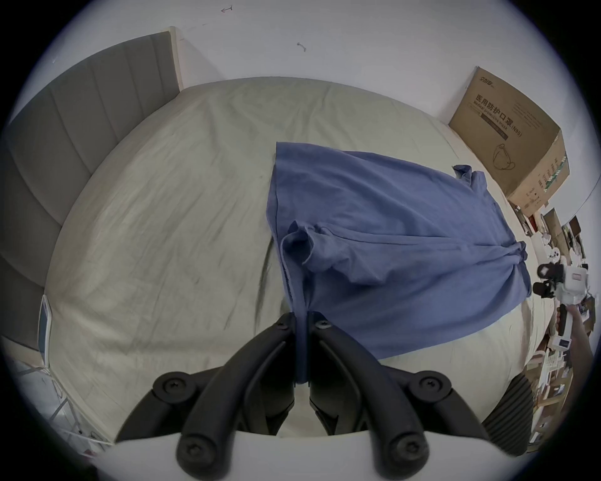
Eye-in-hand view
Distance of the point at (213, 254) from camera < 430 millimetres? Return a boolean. True
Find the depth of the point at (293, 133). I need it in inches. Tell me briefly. The depth of the point at (293, 133) is 11.7 inches.
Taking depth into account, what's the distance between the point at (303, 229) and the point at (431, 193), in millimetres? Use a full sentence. In the real scene, the point at (303, 229) and the point at (431, 193) are separated by 247 millimetres, point to point.
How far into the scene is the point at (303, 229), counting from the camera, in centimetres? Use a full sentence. Looking through the camera, the point at (303, 229) is about 17.5 centimetres away.
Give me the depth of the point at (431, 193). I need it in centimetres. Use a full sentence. Relative to the camera, the point at (431, 193) sits at a depth of 24.7 centimetres.
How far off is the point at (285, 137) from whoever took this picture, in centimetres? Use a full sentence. The estimated depth of the point at (285, 137) from the camera is 28.7 centimetres.
